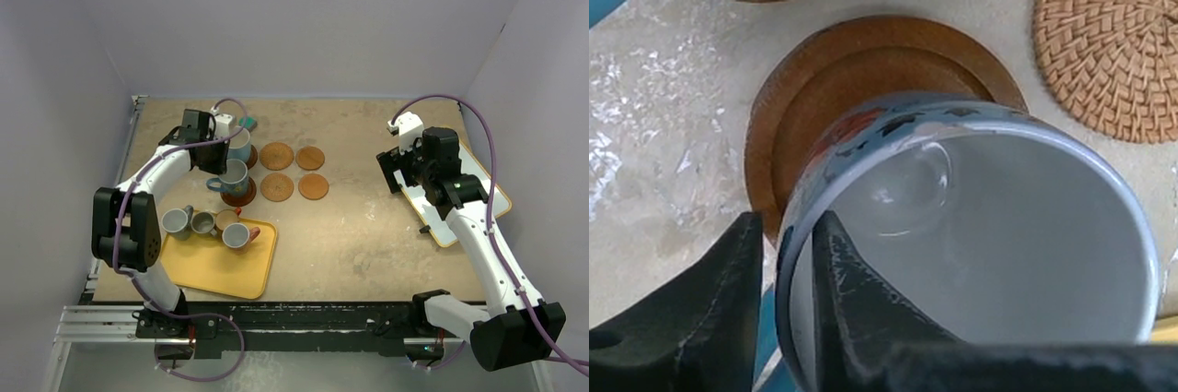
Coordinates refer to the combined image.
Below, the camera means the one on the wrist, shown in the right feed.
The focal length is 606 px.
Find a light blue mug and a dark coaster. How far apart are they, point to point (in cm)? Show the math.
Light blue mug: at (1016, 242), depth ≈ 17.8 cm
Dark coaster: at (845, 64), depth ≈ 21.8 cm
Offset across the image ≈ 7.5 cm
Depth offset = 21.8 - 17.8 = 4.0 cm
Straight-line distance = sqrt(offset across the image^2 + depth offset^2) = sqrt(7.5^2 + 4.0^2) = 8.5 cm
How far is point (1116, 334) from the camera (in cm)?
13.6
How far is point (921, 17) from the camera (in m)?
0.217
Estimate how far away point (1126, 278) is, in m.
0.134
